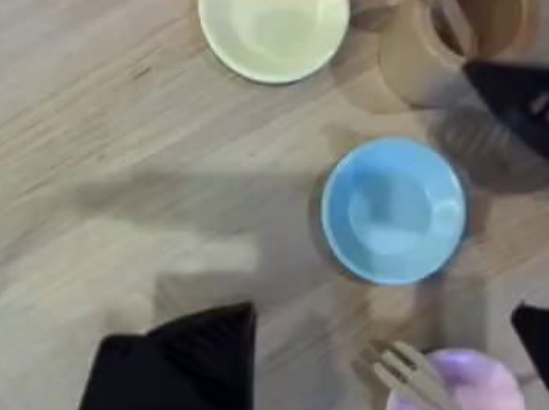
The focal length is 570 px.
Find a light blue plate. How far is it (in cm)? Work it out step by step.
Position in the image: (392, 196)
Opposite edges: (360, 146), (425, 275)
Apparent span = √((425 - 360)² + (275 - 146)²) = 144 px
True span ≈ 7.9 cm
Depth = focal length × true span / apparent span = 570 × 7.9 / 144 = 31.3 cm
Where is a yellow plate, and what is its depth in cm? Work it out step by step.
Position in the image: (274, 31)
Opposite edges: (206, 38), (342, 38)
Apparent span = 342 - 206 = 136 px
True span ≈ 7.3 cm
Depth = focal length × true span / apparent span = 570 × 7.3 / 136 = 30.6 cm
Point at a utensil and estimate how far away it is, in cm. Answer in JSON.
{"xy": [406, 371], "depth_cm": 30.5}
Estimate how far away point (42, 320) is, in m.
0.308
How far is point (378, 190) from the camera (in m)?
0.314
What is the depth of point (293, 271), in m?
0.316
